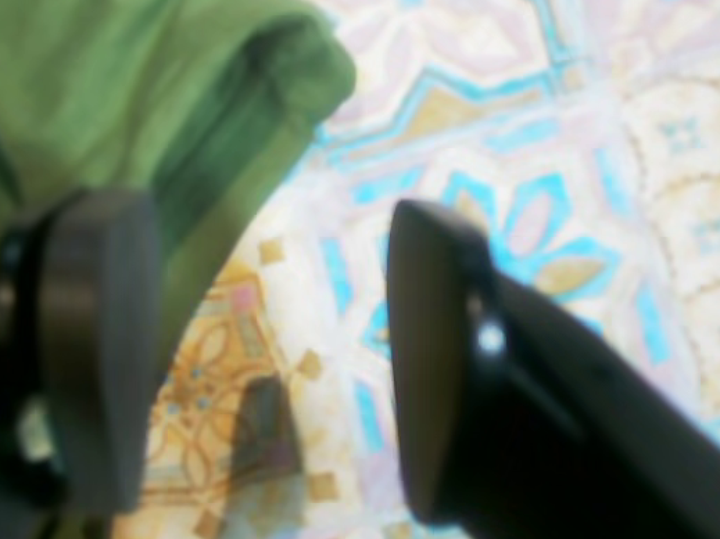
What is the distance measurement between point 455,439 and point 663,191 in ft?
0.501

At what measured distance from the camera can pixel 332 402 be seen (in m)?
0.208

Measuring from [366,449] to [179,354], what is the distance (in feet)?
0.190

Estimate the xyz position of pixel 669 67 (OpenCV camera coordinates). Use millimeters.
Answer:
(82, -55, 222)

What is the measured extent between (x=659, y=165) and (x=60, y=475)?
0.181 metres

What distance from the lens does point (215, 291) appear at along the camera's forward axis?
21.1 cm

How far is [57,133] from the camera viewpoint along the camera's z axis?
187 millimetres

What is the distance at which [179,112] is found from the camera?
0.183 metres

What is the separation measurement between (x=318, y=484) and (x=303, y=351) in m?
0.036

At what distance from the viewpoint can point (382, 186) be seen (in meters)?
0.216

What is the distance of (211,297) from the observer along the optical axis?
0.211 m

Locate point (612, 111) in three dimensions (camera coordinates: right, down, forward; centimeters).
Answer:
(6.7, -4.3, 22.0)

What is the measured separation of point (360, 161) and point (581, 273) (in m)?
0.067

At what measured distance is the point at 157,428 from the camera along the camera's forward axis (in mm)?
206

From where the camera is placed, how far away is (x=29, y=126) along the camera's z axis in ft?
0.612

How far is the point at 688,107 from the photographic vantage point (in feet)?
0.723

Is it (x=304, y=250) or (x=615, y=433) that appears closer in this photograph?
(x=615, y=433)

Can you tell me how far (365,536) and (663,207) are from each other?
11.9cm

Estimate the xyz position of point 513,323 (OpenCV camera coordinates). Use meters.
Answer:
(0.017, 0.006, 0.087)

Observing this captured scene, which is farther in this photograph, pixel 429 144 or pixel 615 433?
pixel 429 144
